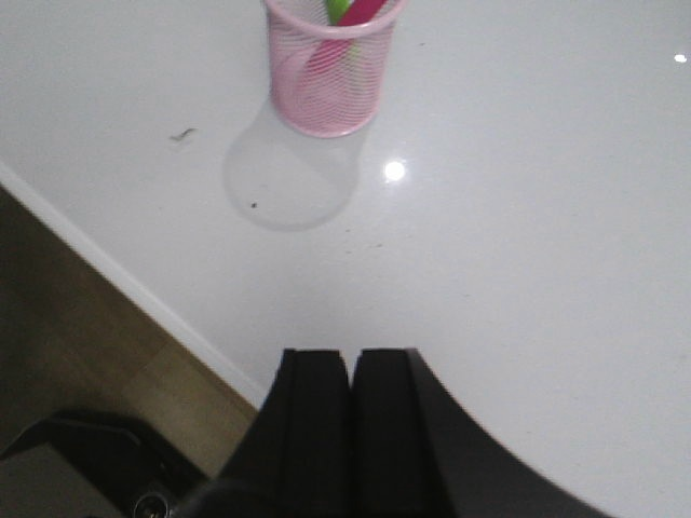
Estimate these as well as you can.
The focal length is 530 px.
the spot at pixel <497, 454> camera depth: 7.9 cm
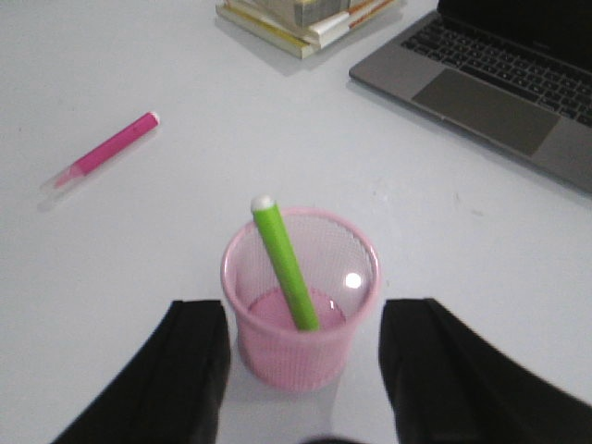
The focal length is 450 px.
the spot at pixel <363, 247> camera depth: 26.7 cm
